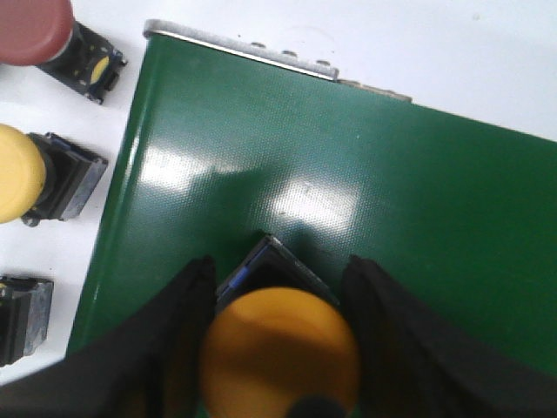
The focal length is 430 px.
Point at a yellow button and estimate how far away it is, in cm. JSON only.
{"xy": [22, 165], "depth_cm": 16.2}
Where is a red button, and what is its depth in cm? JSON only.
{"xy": [36, 26], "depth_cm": 16.2}
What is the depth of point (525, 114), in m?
0.25
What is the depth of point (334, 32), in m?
0.25
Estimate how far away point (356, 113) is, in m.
0.18
